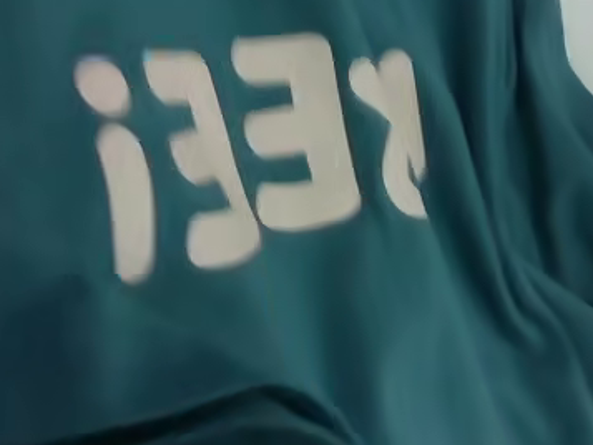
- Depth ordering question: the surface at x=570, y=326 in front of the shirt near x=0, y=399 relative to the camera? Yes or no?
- No.
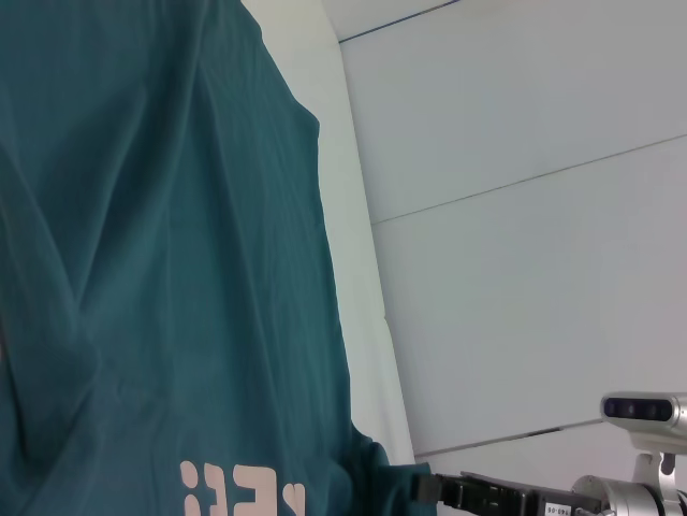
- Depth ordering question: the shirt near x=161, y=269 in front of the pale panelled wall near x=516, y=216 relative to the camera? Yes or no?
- Yes.
